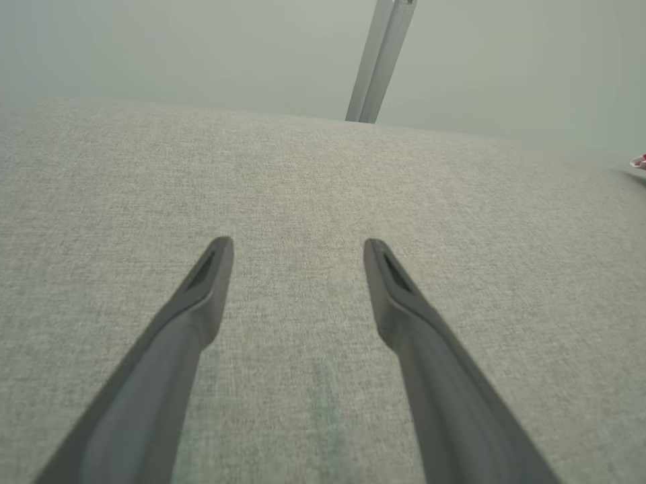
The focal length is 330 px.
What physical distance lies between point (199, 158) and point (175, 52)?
16.62 inches

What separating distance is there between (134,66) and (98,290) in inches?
21.71

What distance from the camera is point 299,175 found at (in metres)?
0.246

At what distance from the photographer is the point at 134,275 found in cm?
15.0

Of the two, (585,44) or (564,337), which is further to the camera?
(585,44)

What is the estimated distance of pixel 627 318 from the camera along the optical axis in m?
0.215

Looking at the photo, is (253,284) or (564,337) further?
(564,337)

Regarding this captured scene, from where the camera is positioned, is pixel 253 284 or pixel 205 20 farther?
pixel 205 20

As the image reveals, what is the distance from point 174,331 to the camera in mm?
69

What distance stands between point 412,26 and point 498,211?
0.497 meters

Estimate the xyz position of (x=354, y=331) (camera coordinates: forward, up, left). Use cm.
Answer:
(15.9, -4.2, -1.5)

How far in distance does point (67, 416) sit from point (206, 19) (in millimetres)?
596

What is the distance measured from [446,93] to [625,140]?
1.893 ft

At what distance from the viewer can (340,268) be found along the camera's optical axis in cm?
18.5

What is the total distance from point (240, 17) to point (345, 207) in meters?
0.478

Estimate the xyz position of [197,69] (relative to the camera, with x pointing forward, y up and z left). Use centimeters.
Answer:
(55.1, 31.0, 22.3)

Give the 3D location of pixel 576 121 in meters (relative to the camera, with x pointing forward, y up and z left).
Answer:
(0.836, 0.293, -0.611)

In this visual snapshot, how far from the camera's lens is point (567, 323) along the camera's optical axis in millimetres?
198

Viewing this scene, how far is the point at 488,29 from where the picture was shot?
2.086ft

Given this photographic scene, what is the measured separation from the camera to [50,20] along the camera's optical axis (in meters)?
0.444

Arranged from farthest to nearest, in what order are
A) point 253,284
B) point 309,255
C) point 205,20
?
point 205,20 → point 309,255 → point 253,284

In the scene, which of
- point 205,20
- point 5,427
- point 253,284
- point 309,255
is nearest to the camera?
point 5,427

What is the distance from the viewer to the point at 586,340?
19.2 centimetres
